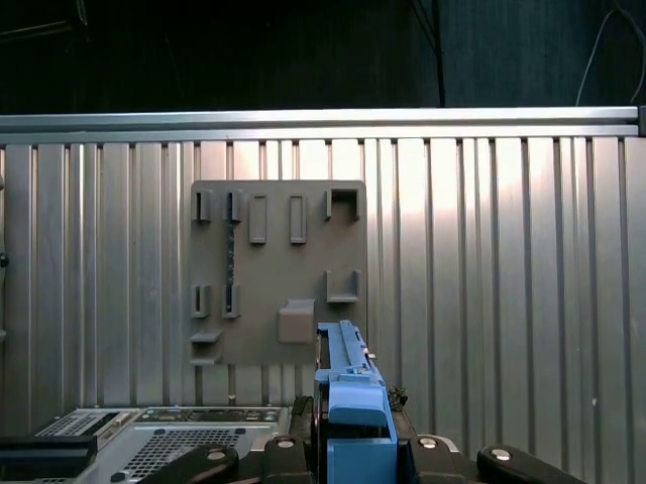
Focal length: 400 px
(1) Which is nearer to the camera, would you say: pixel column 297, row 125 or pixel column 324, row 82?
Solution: pixel column 297, row 125
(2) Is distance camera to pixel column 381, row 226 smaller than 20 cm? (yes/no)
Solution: no
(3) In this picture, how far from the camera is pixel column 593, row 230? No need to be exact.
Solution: 48 cm
